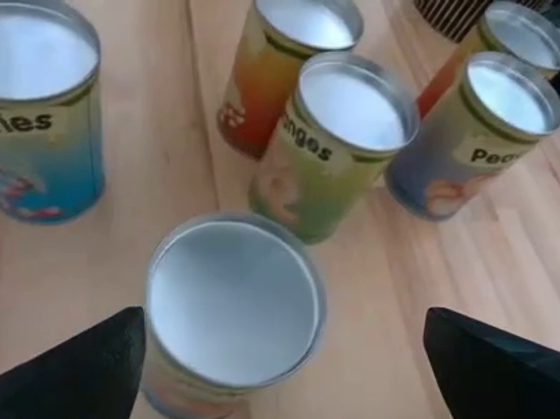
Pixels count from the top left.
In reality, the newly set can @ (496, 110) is 0.060 meters wide.
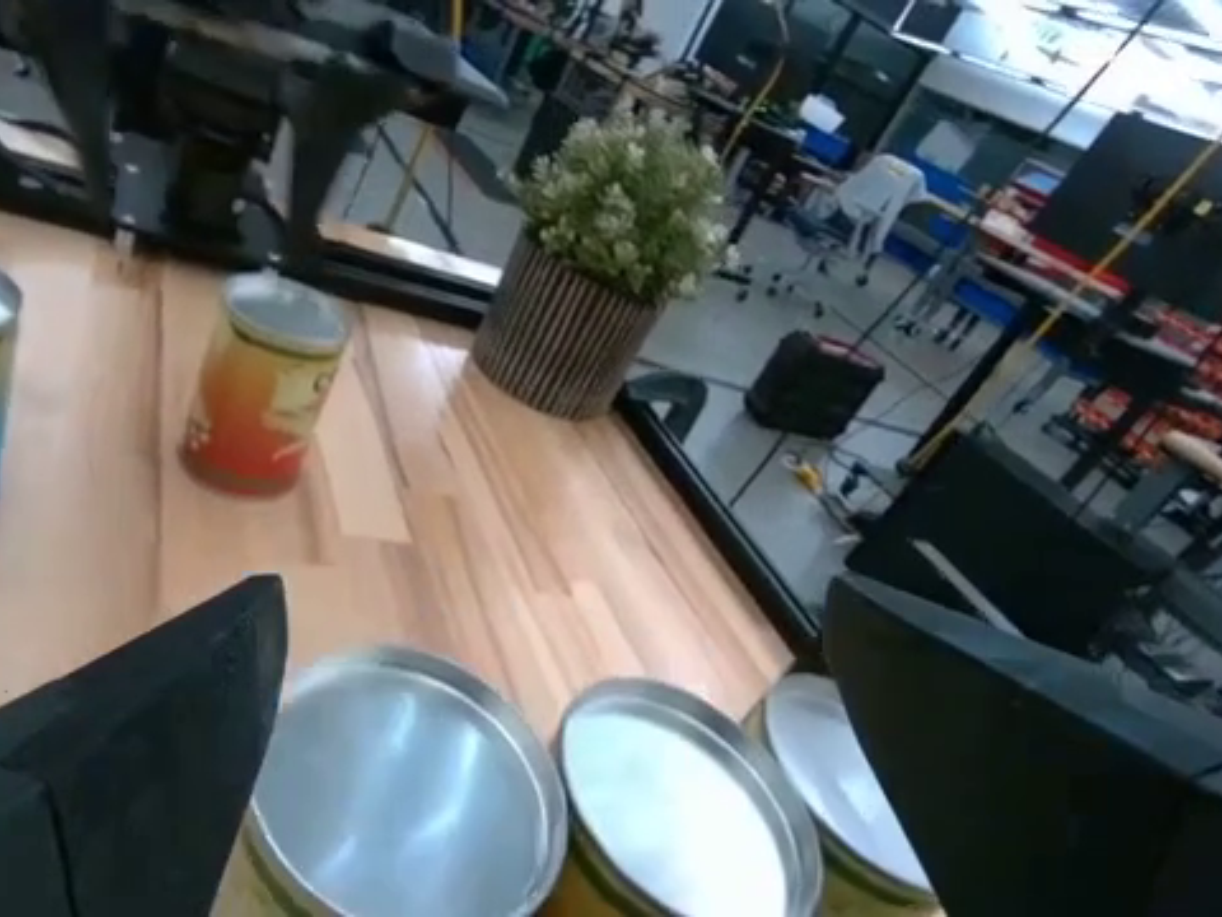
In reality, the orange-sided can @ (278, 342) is 0.060 meters wide.
